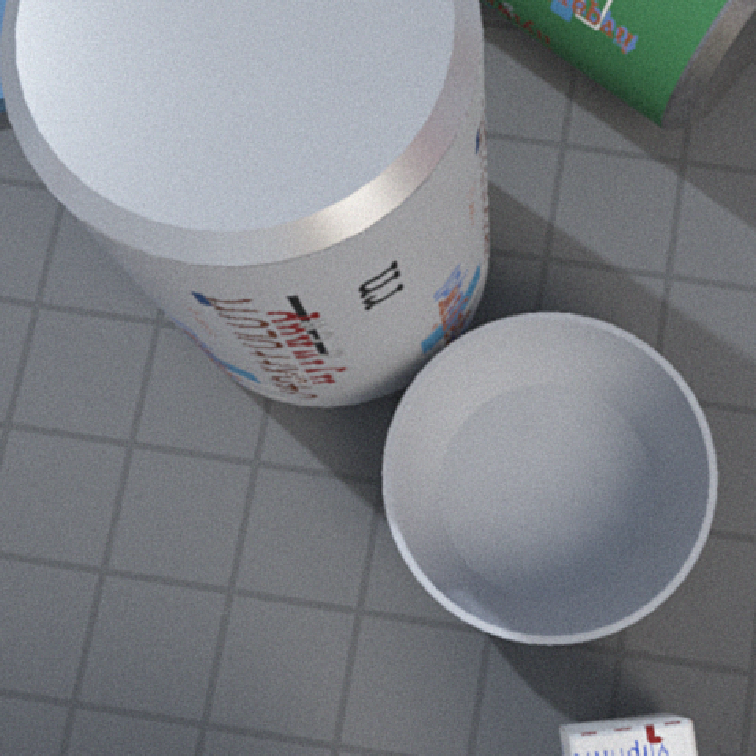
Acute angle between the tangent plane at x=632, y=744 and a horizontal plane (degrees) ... 0°
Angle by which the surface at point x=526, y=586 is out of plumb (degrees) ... 89°
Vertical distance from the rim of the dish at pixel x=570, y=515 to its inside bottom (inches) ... 0.9 in
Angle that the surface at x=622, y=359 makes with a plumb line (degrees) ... 17°
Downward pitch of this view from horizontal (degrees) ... 76°
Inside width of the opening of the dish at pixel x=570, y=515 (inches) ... 2.6 in
